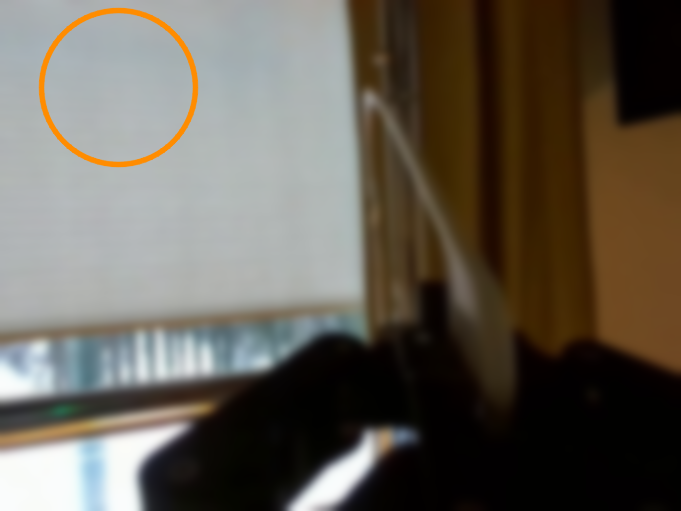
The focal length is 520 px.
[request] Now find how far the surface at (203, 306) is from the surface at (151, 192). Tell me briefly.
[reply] The distance is about 10.3 inches.
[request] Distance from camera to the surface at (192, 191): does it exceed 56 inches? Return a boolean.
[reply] false
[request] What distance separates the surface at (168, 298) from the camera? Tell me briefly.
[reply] The camera is 43.1 inches from the surface at (168, 298).
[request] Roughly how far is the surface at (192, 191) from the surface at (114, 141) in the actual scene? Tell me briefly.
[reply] It's about 7.1 inches.
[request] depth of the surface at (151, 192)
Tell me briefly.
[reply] 42.8 inches, roughly.
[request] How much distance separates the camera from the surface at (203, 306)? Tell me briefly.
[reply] Roughly 44.1 inches from the viewpoint.
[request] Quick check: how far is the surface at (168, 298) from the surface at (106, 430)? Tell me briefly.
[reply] Roughly 33.8 inches.
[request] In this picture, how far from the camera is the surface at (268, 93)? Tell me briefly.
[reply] About 46.6 inches.
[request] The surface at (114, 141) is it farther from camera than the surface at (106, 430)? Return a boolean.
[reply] true
